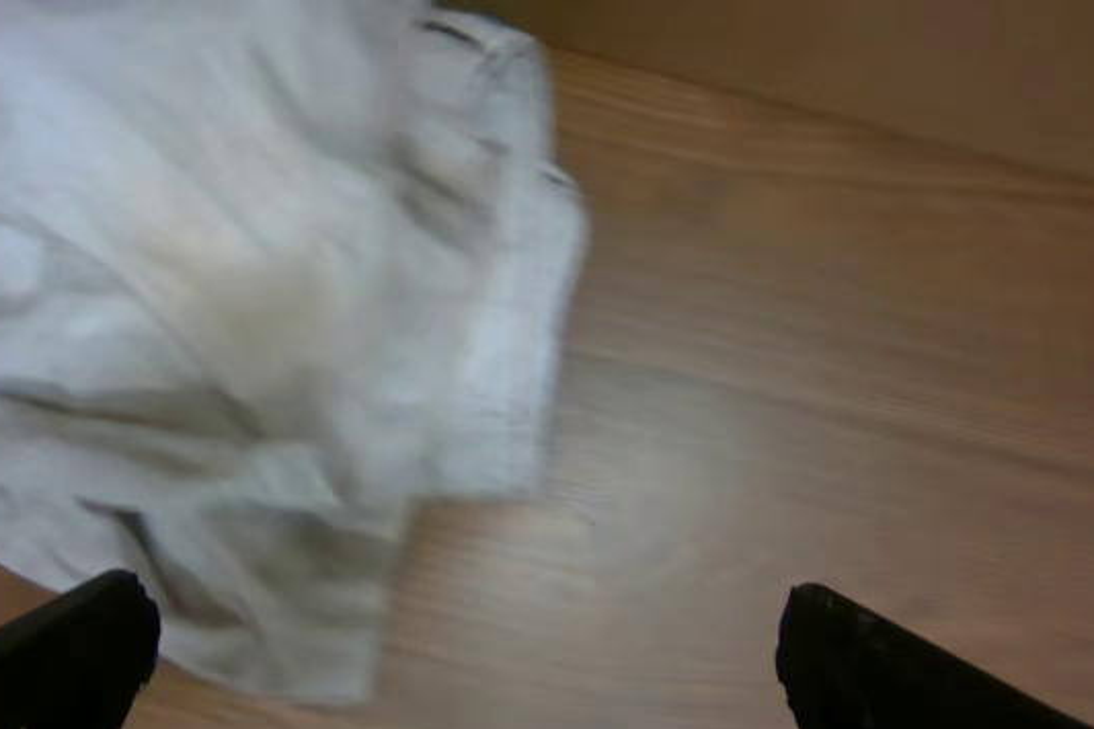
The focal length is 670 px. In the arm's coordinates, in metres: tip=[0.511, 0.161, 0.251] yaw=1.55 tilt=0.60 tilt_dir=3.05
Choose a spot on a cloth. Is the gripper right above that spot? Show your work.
Cloth: pixel (232, 358)
Spot straight below the gripper: (437, 507)
Offset right in the picture: about -0.083 m
Offset up in the picture: about 0.062 m
Picture right, in the arm's axes = (cos(yaw), sin(yaw)) = (cos(1.55), sin(1.55)) = (0.021, 1.000)
Picture up, in the arm's axes = (-sin(yaw), cos(yaw)) = (-1.000, 0.021)
Move = offset right * picture right + offset up * picture up = -0.083 * (0.021, 1.000) + 0.062 * (-1.000, 0.021) = (-0.064, -0.082) m
Goal = tip + move = (0.511, 0.161) + (-0.064, -0.082) = (0.447, 0.079) m
Length of the move = sqrt((-0.064)^2 + (-0.082)^2) = 0.104 m
Lined up (within 0.02 m)? 0.104 >= 0.02, so no
